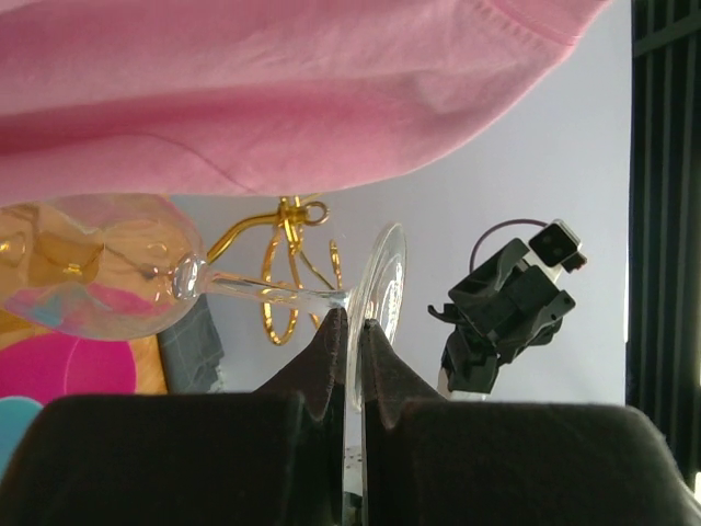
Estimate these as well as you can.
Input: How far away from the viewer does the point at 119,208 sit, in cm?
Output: 16.9 cm
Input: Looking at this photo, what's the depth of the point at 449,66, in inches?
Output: 6.2 in
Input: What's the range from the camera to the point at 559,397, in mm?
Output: 971 mm
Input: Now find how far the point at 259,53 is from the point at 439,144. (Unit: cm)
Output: 8.0 cm
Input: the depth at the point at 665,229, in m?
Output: 2.265 m
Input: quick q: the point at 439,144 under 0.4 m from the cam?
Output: yes
